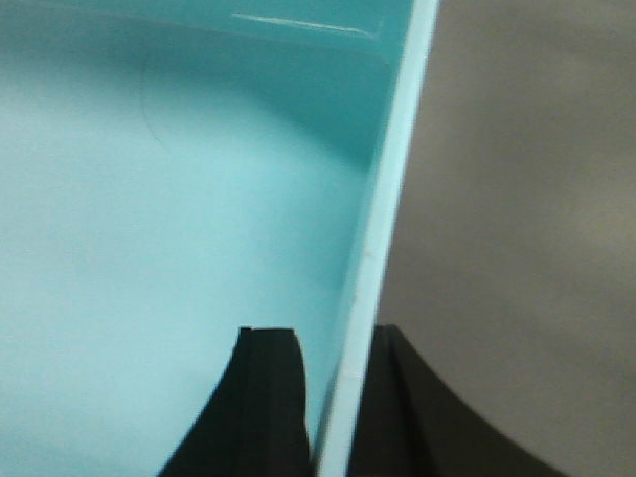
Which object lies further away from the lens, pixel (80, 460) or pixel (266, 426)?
Pixel (80, 460)

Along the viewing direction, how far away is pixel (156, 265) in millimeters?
194 mm

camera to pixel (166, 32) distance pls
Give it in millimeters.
202 mm

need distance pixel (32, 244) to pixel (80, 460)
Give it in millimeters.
83 mm

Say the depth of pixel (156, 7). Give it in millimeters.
198 mm

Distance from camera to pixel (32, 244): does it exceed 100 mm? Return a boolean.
True

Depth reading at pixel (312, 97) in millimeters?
195 mm

